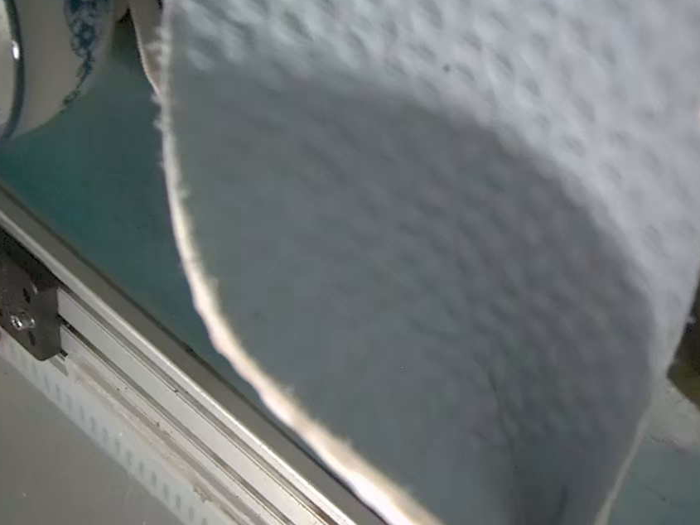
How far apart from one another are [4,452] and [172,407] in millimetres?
292

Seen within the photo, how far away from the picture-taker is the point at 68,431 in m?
0.467

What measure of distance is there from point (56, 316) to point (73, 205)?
78mm

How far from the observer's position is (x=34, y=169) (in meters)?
0.360

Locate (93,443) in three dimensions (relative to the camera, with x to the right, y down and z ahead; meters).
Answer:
(-0.165, 0.117, 0.449)

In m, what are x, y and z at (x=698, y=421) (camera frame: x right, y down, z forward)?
(0.106, 0.046, 0.149)

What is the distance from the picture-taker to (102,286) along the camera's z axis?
361 millimetres

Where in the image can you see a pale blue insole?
(443, 170)

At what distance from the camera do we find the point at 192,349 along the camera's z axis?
0.326 m

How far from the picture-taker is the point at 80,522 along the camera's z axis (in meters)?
0.535

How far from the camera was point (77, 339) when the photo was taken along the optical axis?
1.307 ft

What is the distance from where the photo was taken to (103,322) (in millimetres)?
370

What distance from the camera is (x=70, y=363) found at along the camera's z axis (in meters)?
0.406
